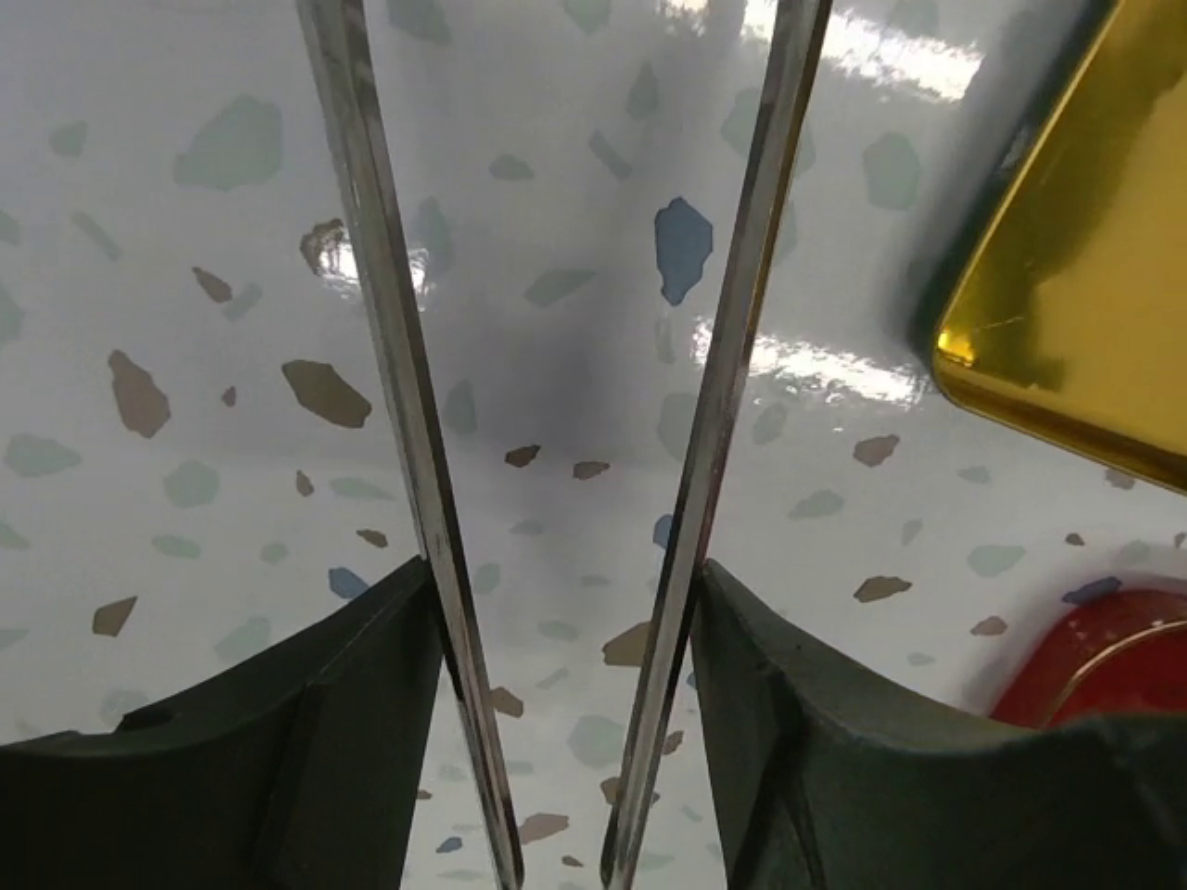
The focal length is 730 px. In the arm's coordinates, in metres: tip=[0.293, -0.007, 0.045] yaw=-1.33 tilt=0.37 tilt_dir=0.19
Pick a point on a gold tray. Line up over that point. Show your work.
Gold tray: at (1061, 334)
Where the gripper would land: (567, 489)
Offset right in the image ~ 0.112 m
Offset up in the image ~ 0.040 m
Image right, in the arm's axes = (cos(yaw), sin(yaw)) = (cos(-1.33), sin(-1.33)) = (0.238, -0.971)
Image up, in the arm's axes = (-sin(yaw), cos(yaw)) = (0.971, 0.238)
Move = offset right * image right + offset up * image up = 0.112 * (0.238, -0.971) + 0.040 * (0.971, 0.238) = (0.065, -0.099) m
New position = tip + move = (0.293, -0.007) + (0.065, -0.099) = (0.358, -0.106) m
Distance to move = sqrt(0.065**2 + (-0.099)**2) = 0.118 m
Lined up before moving (within 0.02 m)? 0.118 >= 0.02, so no
